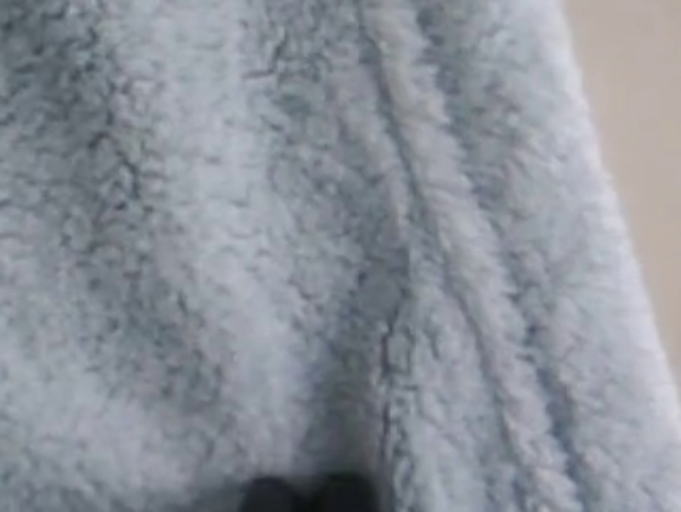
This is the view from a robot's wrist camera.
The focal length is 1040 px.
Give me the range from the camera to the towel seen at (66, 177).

about 10.6 centimetres

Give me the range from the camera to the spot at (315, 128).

about 11.1 centimetres

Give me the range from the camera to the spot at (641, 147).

about 12.8 centimetres

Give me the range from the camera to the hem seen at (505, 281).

about 11.3 centimetres

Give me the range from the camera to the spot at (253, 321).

about 11.1 centimetres

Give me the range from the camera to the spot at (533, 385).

about 11.5 centimetres

